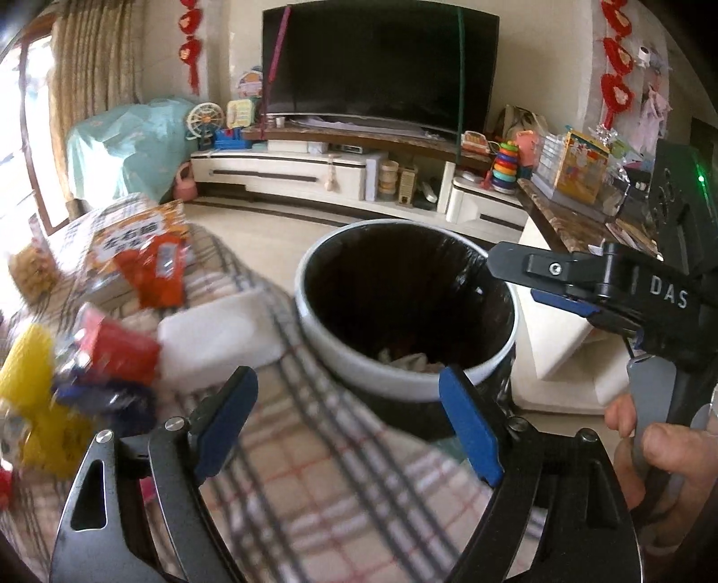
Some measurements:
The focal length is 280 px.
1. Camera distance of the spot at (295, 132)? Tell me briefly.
118.1cm from the camera.
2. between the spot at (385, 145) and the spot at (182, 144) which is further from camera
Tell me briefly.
the spot at (182, 144)
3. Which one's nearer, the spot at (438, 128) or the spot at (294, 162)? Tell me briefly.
The spot at (438, 128), by the look of it.
